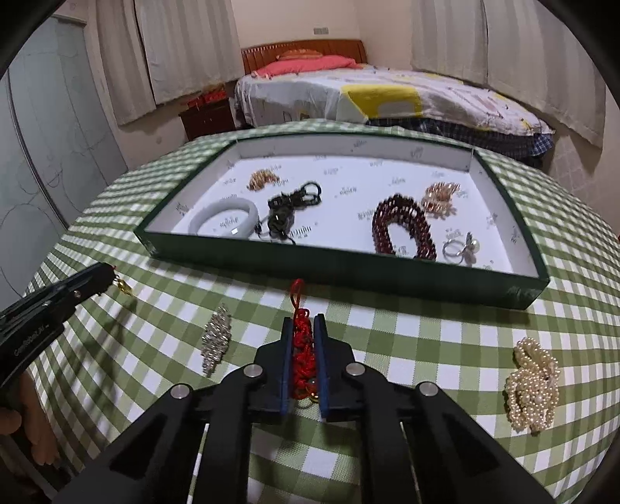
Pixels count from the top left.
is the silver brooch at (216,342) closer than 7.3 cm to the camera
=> no
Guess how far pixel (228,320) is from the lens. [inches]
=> Pixel (228,320) sits about 5.7 in away.
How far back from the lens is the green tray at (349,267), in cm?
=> 13.1 cm.
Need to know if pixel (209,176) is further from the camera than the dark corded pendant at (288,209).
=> yes
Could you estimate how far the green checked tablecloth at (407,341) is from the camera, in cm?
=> Its depth is about 12.1 cm.
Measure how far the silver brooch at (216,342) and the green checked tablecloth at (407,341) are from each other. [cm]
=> Approximately 11.2 cm.
